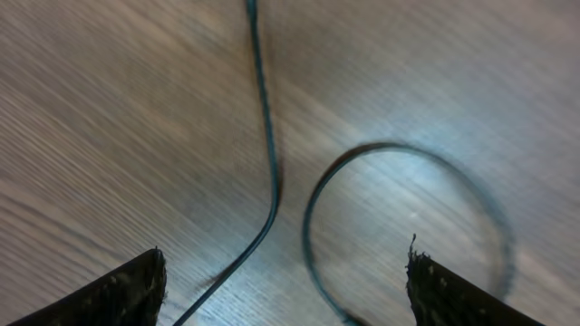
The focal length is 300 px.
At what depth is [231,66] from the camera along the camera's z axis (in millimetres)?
191

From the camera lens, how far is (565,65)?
0.179 meters

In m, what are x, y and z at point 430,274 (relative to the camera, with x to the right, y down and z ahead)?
(0.039, 0.031, 0.081)

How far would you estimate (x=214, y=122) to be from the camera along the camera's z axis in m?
0.196

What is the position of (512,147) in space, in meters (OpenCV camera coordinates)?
(0.141, -0.010, 0.186)

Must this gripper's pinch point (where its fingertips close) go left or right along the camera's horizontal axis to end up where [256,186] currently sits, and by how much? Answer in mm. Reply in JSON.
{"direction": "left", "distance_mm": 22}

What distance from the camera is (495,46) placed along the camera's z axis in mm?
181

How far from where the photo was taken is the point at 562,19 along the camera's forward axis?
17.7 centimetres

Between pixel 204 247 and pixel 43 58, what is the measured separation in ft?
0.558

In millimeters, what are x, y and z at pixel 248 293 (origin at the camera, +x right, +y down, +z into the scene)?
(-30, 91, 205)

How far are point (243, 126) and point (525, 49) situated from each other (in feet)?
0.599

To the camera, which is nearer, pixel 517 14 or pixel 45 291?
pixel 517 14

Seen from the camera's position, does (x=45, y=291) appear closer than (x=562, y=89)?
No

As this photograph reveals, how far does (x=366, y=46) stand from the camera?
7.30 inches

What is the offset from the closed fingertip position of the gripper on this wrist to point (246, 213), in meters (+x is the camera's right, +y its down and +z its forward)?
(-0.029, 0.000, 0.105)

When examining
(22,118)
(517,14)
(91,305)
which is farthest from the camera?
(22,118)

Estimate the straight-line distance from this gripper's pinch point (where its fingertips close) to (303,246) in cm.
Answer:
10.7

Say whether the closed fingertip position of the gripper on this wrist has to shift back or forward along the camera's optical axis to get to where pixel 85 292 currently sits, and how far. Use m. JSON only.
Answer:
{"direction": "back", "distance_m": 0.031}

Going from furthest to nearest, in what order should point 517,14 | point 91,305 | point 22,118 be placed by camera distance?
point 22,118, point 517,14, point 91,305

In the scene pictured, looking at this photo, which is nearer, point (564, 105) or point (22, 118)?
point (564, 105)

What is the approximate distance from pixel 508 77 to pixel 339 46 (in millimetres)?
107

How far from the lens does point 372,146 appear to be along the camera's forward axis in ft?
0.625

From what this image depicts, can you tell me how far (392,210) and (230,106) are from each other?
0.416ft

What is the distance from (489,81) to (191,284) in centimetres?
24.0

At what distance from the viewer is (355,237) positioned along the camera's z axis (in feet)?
0.646

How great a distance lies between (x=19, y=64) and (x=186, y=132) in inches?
4.94

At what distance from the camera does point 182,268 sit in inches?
8.14
